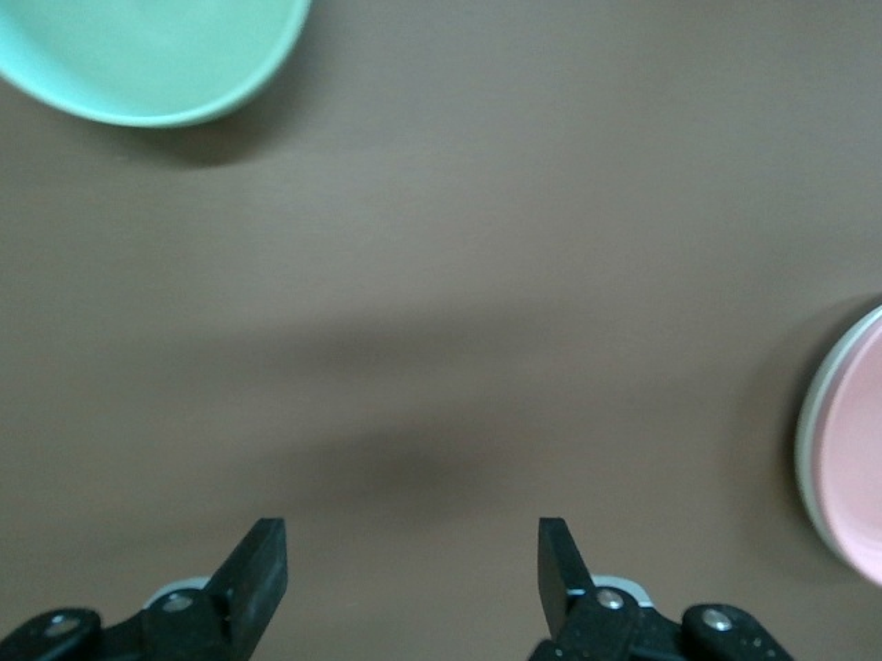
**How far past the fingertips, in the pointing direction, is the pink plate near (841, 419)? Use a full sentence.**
Counting only the direction the gripper points, the pink plate near (841, 419) is ahead of the jaw tips by 178 millimeters.

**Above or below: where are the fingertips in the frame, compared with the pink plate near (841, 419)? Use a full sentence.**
In the frame, the fingertips are below the pink plate near (841, 419).

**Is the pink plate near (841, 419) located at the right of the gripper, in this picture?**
yes

